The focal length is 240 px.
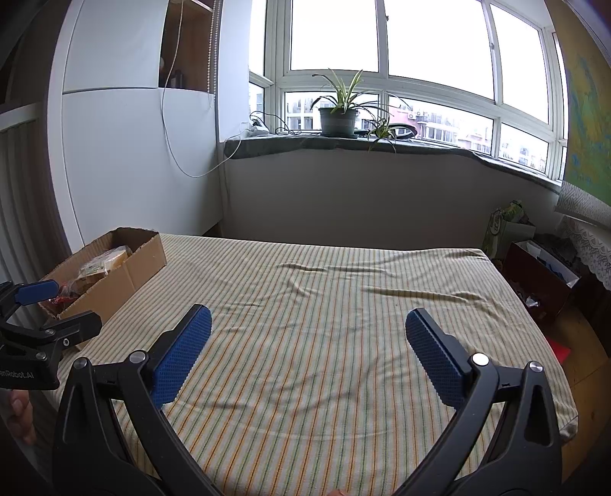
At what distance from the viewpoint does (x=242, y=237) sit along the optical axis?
96.8cm

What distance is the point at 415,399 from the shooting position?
0.567 ft

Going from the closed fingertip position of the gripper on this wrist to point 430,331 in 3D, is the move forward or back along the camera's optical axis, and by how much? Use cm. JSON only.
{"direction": "back", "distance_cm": 5.0}

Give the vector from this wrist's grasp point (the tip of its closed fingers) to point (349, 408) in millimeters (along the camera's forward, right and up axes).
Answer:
(45, 38, -118)

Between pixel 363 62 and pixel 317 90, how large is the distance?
0.379 metres

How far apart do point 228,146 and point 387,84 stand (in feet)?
3.651

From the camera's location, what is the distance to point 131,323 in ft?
0.810

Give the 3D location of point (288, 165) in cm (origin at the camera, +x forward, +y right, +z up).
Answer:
(79.9, -6.3, 26.8)

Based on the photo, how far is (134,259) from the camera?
300 millimetres

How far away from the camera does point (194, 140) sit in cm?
67.5

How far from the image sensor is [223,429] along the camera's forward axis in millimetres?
148

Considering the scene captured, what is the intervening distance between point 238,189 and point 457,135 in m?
1.472

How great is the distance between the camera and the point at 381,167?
2.435 ft

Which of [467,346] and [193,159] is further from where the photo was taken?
[193,159]

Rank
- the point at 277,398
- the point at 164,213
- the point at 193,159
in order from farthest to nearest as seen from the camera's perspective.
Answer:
the point at 193,159 > the point at 164,213 > the point at 277,398

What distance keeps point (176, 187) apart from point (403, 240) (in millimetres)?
805

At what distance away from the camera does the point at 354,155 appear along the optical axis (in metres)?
0.743

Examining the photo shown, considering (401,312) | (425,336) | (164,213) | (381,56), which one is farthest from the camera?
(381,56)

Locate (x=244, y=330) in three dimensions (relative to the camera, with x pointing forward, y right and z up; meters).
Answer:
(0.265, -0.076, -0.109)

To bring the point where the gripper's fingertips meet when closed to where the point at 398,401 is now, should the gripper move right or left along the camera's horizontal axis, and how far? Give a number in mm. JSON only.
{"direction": "right", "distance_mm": 87}

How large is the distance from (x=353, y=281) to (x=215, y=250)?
26.7 centimetres

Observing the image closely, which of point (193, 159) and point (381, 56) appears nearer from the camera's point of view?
point (193, 159)

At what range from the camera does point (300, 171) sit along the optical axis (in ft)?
2.623

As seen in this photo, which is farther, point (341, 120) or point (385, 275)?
point (341, 120)

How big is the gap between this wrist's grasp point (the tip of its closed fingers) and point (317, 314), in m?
0.174

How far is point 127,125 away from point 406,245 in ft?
3.191

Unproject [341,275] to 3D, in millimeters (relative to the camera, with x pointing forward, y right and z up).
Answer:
(368, 56, -55)
